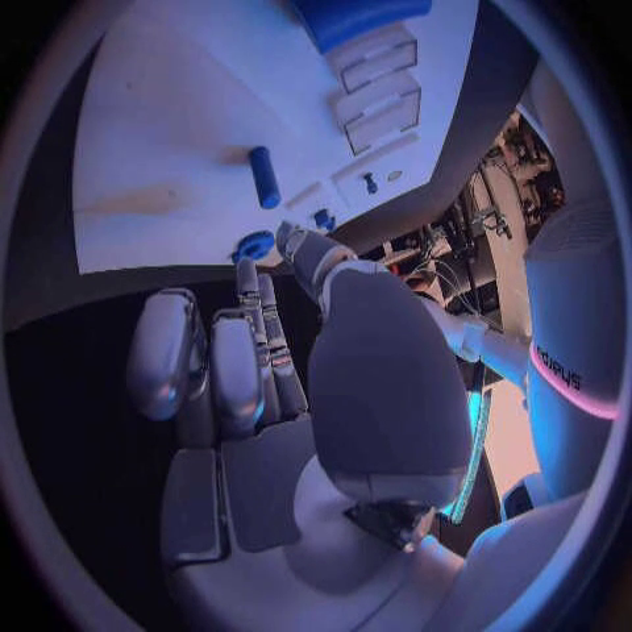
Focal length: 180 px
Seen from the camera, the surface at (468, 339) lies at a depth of 414 mm.
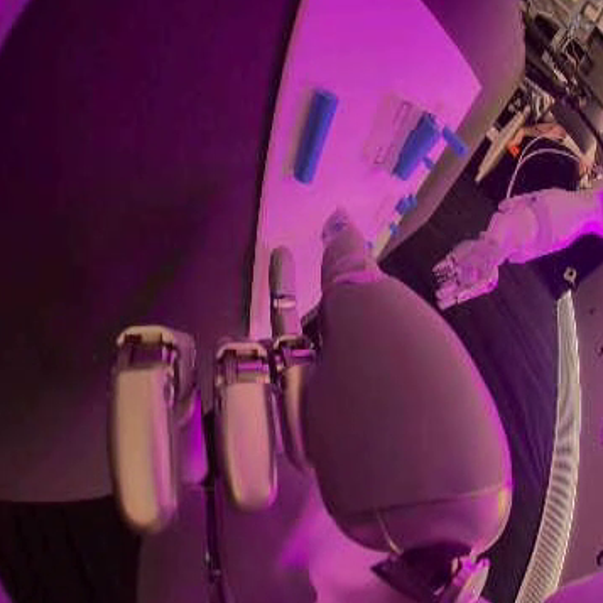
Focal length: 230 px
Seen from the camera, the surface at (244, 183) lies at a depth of 137 mm.
